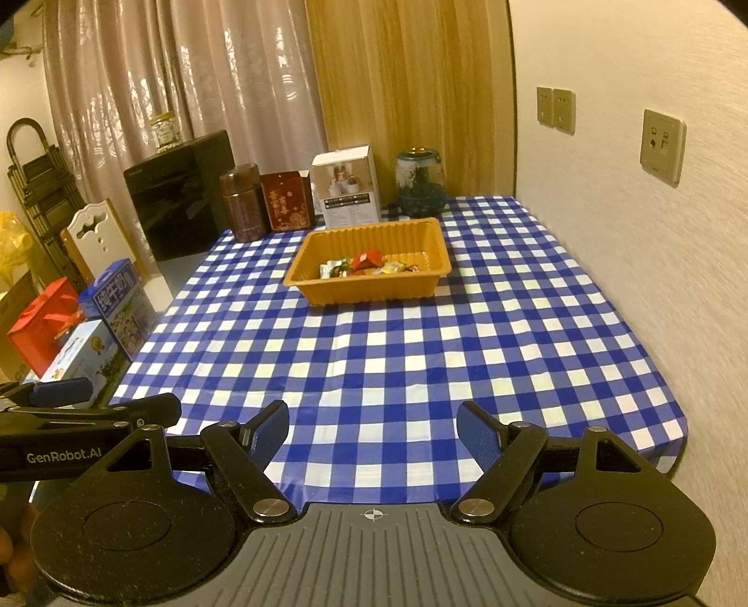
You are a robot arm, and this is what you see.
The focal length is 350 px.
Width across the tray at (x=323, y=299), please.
27.5 cm
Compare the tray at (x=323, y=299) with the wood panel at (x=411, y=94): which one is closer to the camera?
the tray
